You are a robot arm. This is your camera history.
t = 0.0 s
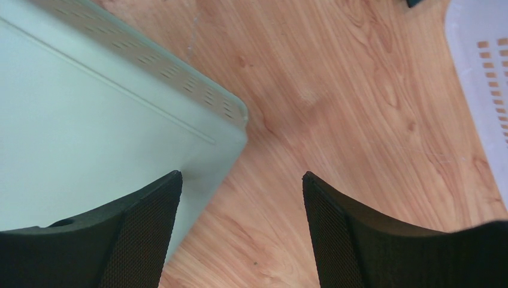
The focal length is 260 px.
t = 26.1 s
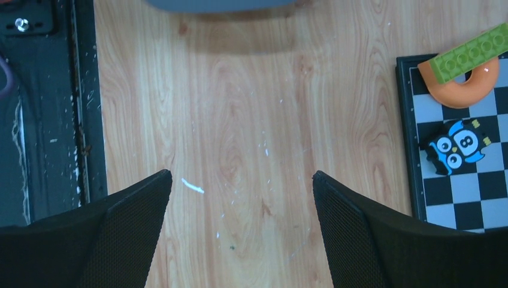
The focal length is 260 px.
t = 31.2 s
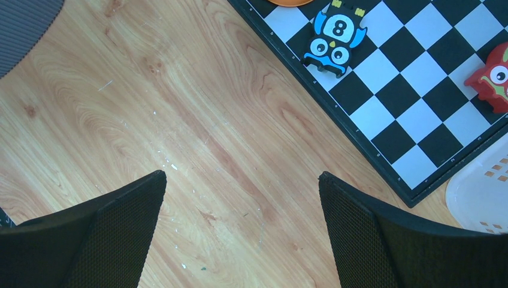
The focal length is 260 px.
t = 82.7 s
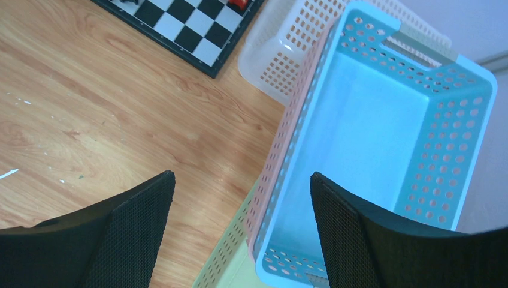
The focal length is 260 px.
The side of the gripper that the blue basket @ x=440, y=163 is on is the right.
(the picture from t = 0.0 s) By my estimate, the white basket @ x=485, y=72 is 233 mm from the camera.
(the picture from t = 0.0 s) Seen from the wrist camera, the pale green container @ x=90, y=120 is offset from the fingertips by 78 mm left.
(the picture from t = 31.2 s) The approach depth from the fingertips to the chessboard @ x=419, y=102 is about 132 mm.
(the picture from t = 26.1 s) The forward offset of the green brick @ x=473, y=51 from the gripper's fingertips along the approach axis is 198 mm.
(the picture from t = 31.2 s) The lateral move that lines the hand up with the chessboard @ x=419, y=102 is 188 mm right.
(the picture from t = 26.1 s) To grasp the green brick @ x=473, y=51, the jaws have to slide right.
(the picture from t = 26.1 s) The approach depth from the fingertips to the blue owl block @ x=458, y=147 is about 115 mm.
